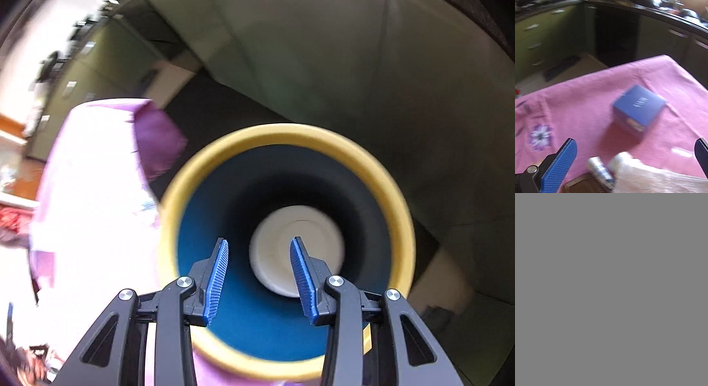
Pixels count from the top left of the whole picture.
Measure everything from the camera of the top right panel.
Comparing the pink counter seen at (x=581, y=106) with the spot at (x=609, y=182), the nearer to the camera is the spot at (x=609, y=182).
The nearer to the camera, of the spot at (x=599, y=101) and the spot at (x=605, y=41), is the spot at (x=599, y=101).
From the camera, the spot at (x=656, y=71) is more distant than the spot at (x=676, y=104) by 2.9 in.
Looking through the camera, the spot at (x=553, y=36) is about 54.3 in away.
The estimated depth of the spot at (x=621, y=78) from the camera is 14.3 in.
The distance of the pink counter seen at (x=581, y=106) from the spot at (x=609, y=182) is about 7.2 in.
